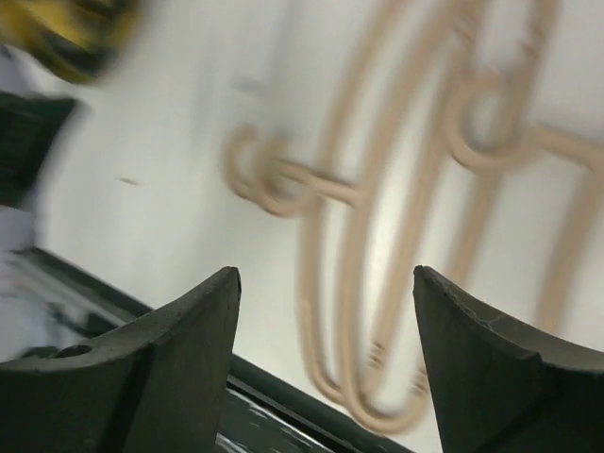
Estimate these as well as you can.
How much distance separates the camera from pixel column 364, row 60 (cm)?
Approx. 36 cm.
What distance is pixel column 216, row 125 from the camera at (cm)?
Approx. 46 cm.
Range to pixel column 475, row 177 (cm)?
Approx. 32 cm.
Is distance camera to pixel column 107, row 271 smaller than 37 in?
Yes.
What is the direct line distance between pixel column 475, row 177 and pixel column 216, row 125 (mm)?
Approx. 279 mm.
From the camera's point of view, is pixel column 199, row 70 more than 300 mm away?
Yes.
